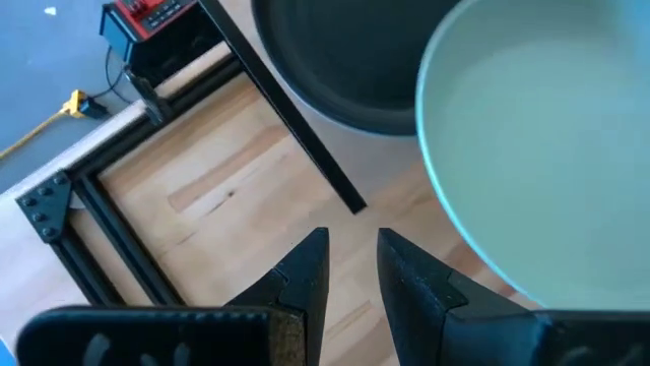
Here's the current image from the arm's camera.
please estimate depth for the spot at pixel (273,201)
It's 0.389 meters away.

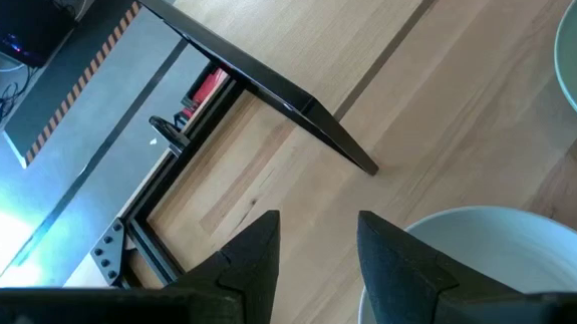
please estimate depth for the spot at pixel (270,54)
It's 0.231 meters away.

